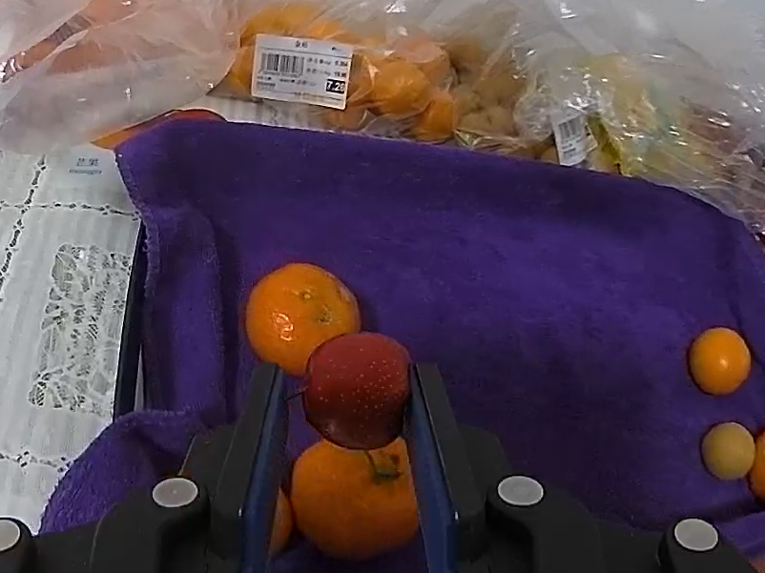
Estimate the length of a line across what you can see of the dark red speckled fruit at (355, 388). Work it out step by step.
True span ≈ 2.4 cm
Endpoints: (341, 447), (370, 333)
Span in the image = sqrt((370 - 341)^2 + (447 - 333)^2) = 118 px
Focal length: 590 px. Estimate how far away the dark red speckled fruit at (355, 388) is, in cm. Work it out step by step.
Depth = focal length * true span / span in the image = 590 * 2.4 / 118 = 12.0 cm
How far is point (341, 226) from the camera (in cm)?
27.5
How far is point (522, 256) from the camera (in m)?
0.293
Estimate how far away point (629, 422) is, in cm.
23.5
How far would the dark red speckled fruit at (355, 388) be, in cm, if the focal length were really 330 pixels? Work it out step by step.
Depth = focal length * true span / span in the image = 330 * 2.4 / 118 = 6.7 cm
